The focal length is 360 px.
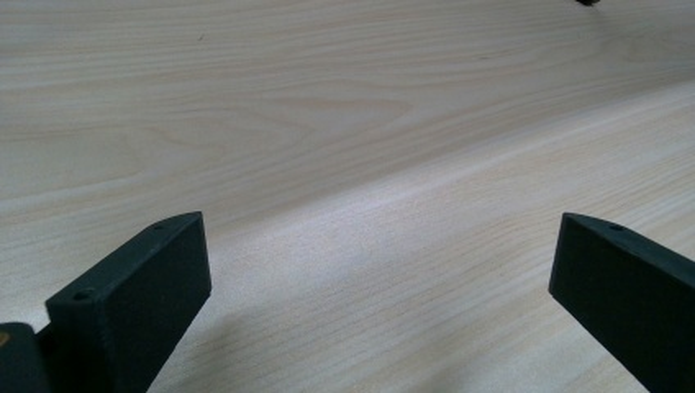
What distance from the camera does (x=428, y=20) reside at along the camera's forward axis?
0.32 metres

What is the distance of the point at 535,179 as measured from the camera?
214mm

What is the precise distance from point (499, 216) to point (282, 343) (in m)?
0.13

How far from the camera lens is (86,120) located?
18.2 cm

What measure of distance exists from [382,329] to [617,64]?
0.35 metres

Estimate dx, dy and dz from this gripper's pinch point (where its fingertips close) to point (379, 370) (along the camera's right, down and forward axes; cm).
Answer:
(0.2, 5.9, 2.1)

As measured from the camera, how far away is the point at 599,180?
0.22 m

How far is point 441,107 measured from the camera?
0.795 feet

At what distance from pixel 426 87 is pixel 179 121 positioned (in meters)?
0.16

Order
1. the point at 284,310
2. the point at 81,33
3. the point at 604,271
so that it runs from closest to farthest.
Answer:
the point at 604,271 < the point at 284,310 < the point at 81,33

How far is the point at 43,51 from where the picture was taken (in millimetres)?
207

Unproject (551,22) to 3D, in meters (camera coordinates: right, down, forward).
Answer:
(0.211, -0.181, 0.365)

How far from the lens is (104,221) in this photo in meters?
0.15

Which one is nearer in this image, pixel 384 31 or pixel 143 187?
pixel 143 187

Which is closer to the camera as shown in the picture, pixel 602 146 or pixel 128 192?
pixel 128 192

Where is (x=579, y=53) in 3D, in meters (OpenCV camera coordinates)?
(0.217, -0.135, 0.331)

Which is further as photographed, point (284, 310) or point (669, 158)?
point (669, 158)

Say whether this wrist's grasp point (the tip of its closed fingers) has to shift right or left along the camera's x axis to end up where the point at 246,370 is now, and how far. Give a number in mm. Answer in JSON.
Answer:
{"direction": "left", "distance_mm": 46}

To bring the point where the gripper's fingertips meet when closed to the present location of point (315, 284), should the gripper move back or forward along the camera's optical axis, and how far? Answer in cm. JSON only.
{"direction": "forward", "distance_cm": 3.9}

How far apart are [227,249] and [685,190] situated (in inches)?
11.14

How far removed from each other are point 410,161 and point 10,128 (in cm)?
20.4

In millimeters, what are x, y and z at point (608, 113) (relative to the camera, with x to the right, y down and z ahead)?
(203, -65, 274)

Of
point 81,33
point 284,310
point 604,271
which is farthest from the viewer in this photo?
point 81,33

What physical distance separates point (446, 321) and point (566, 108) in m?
0.21

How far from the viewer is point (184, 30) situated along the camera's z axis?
24.2 centimetres

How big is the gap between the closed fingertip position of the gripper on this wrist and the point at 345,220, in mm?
61

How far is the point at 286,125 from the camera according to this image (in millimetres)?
205
